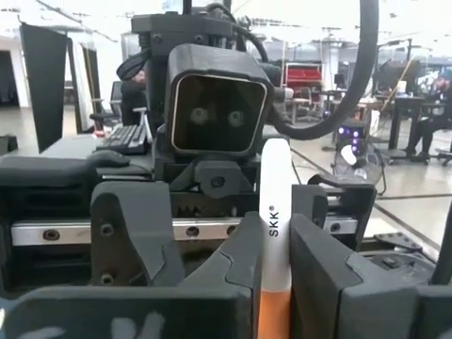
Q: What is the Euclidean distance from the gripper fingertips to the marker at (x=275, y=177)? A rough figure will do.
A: Close to 2 centimeters.
